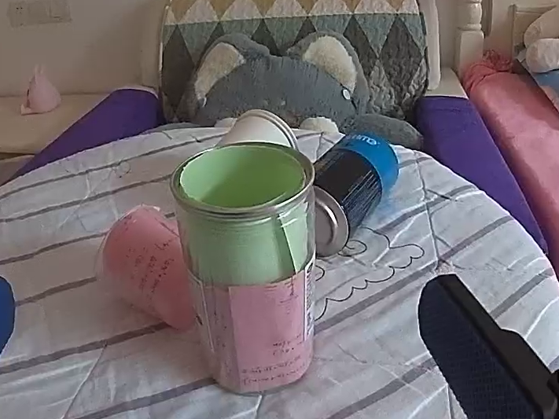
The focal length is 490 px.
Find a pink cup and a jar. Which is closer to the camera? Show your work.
Pink cup: pixel (145, 265), depth ≈ 29.8 cm
Jar: pixel (251, 279), depth ≈ 21.6 cm
Compare the depths: 21.6 < 29.8
Closer: jar
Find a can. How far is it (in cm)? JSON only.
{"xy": [354, 189], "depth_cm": 35.3}
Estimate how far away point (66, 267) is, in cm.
37.3
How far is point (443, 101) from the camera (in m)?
0.99
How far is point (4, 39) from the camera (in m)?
1.58
